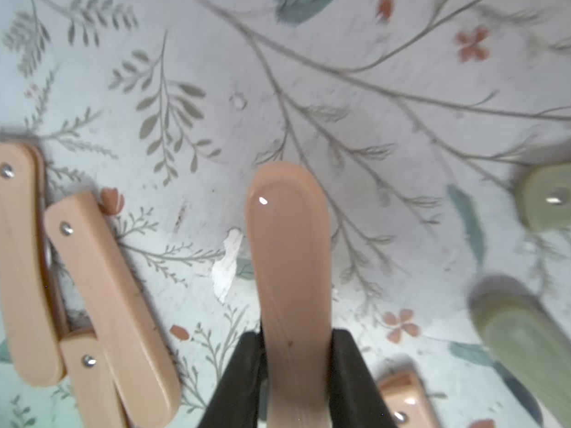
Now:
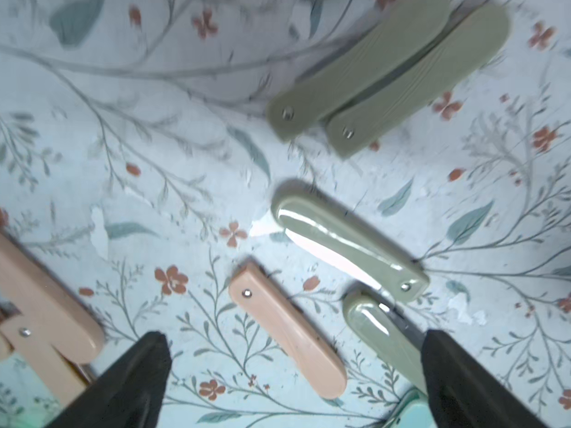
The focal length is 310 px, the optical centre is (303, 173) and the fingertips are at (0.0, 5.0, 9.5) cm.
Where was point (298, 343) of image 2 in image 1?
out of view
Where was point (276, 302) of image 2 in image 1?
out of view
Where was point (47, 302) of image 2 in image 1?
[133, 334]
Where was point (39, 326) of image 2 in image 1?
[111, 360]
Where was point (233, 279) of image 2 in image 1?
[386, 388]
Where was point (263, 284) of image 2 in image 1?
[425, 412]
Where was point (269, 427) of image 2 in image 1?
out of view
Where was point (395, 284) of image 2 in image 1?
out of view
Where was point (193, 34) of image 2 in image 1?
[451, 53]
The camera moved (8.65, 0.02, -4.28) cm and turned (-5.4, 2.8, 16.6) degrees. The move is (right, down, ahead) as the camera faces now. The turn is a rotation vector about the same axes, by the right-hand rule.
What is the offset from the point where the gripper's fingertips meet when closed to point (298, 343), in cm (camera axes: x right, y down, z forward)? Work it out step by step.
Same point in image 1: out of view, so can't triangulate
Depth by eye ≈ 18.1 cm
Right of the camera ≈ -0.3 cm
Down from the camera ≈ 9.3 cm
Offset = (right, down, depth) - fingertips = (-0.3, 9.3, 18.1) - (0.0, 5.0, 9.5) = (-0.3, 4.3, 8.6) cm
Between the fingers? no
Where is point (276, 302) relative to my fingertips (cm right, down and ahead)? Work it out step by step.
Same point in image 1: out of view, so can't triangulate
Depth by eye ≈ 17.5 cm
Right of the camera ≈ -1.5 cm
Down from the camera ≈ 6.8 cm
Offset = (right, down, depth) - fingertips = (-1.5, 6.8, 17.5) - (0.0, 5.0, 9.5) = (-1.5, 1.8, 8.0) cm
Between the fingers? no
